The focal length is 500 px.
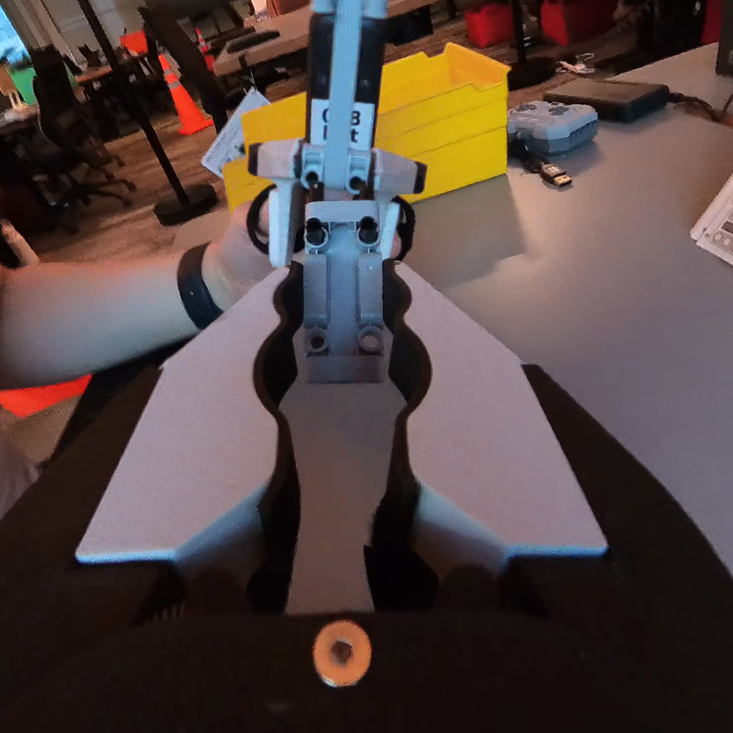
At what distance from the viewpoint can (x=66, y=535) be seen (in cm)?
6.8

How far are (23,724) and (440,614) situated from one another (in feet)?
0.13

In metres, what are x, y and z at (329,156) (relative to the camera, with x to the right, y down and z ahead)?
(-0.013, -0.074, 0.162)

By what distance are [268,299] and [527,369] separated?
0.06m

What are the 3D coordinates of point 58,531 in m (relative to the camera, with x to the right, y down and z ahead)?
(-0.041, 0.021, 0.068)

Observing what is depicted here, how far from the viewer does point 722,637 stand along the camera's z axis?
0.198 ft

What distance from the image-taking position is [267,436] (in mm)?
81

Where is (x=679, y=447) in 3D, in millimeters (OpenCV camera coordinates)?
(144, 34, 242)

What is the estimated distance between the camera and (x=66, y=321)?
1.223 ft

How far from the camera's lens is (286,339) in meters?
0.10

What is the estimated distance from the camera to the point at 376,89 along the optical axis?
0.28 meters

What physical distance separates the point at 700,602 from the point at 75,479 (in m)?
0.08

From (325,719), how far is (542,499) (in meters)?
0.04

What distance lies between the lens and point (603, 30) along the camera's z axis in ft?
10.22

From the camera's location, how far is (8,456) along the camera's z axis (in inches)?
12.48

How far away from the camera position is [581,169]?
46.2 cm
